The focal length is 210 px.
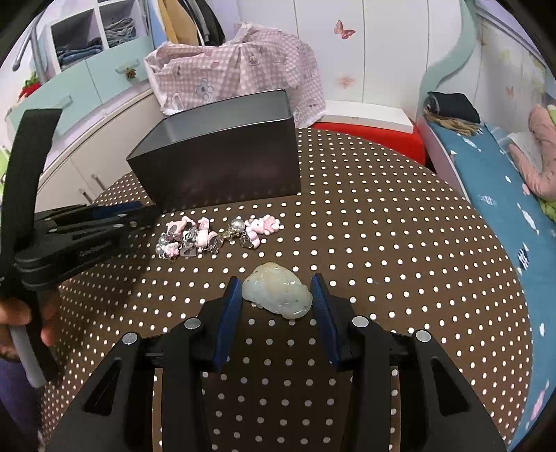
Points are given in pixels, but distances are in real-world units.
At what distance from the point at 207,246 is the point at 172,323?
2.47 inches

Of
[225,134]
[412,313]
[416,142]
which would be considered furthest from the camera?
[416,142]

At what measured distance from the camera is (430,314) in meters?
0.100

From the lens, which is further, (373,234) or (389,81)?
(389,81)

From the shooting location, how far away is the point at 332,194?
0.578 feet

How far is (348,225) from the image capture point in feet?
0.504

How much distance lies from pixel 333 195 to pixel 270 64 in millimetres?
756

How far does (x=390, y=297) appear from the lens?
115 millimetres

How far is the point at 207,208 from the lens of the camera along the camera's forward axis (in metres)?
0.189

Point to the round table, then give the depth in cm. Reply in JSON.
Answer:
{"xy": [382, 215], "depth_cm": 15.4}

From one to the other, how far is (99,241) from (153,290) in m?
0.061

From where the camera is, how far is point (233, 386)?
9.6 cm

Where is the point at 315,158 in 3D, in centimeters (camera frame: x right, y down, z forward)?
(4.3, -7.7, 21.3)

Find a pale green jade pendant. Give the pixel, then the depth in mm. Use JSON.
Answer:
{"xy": [281, 299], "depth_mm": 116}

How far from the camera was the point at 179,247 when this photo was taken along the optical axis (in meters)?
0.162

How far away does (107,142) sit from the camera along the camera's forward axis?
0.560 m

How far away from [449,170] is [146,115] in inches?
51.76

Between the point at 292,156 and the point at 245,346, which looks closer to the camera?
the point at 245,346

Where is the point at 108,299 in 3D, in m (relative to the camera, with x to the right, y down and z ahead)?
(-0.145, 0.059, 0.140)
